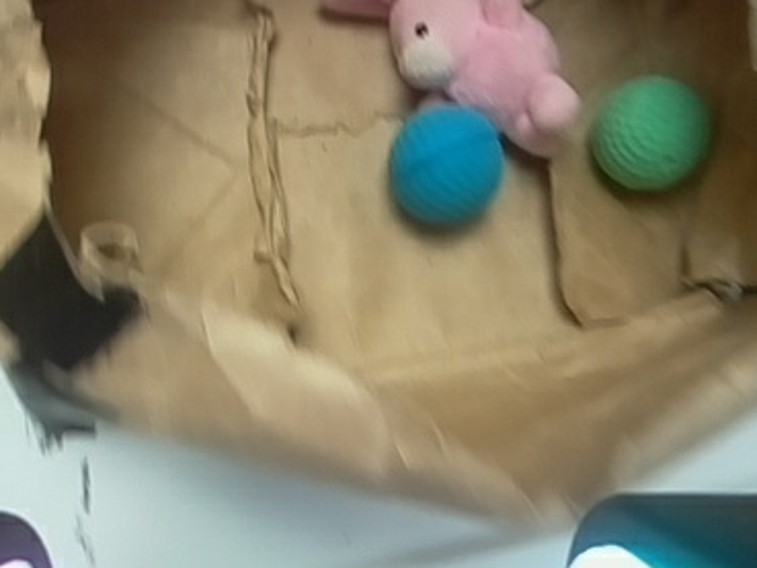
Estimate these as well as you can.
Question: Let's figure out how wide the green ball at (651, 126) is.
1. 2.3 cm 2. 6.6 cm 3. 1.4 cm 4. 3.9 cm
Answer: 4.

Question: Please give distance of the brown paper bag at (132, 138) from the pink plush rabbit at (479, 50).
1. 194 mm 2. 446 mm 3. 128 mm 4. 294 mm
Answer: 3.

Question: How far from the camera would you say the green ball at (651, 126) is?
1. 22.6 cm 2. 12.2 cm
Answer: 1.

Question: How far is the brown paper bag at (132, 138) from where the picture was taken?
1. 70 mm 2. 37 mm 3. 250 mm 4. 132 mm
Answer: 3.

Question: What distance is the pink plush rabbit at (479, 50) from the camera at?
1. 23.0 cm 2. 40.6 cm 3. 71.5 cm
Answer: 1.

